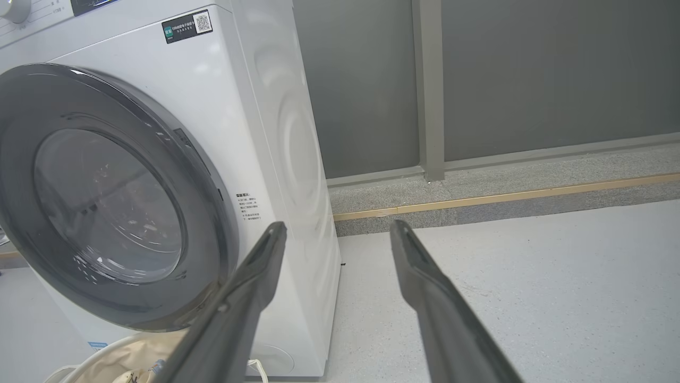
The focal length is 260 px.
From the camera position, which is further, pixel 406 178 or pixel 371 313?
pixel 406 178

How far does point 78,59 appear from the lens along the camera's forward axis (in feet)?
1.172

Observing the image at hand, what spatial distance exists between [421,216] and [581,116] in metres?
0.863

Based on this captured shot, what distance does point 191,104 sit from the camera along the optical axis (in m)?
0.372

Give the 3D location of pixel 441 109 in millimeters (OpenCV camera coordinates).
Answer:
(445, -345, 1113)

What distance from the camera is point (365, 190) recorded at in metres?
1.255

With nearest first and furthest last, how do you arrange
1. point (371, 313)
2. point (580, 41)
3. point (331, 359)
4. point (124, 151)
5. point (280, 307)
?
point (124, 151)
point (280, 307)
point (331, 359)
point (371, 313)
point (580, 41)

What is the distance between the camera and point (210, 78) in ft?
1.166

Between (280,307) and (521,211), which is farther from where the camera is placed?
(521,211)

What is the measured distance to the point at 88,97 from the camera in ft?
1.176

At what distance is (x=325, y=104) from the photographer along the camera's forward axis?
3.829ft

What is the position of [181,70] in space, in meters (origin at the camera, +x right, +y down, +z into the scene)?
(-0.214, -0.164, 0.354)

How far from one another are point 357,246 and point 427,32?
88.3 centimetres

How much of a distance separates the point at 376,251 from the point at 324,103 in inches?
26.42

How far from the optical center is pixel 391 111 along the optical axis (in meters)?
1.167

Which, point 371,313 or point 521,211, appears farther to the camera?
point 521,211

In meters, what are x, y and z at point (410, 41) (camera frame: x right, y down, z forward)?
(0.298, -0.604, 1.052)

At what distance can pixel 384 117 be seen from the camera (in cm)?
118.0

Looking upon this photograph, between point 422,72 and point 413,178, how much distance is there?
47.3 cm

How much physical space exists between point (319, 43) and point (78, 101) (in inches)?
35.44

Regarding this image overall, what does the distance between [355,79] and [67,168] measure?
38.32 inches

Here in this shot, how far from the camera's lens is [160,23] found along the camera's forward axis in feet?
1.082

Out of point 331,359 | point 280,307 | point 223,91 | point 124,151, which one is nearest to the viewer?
point 223,91
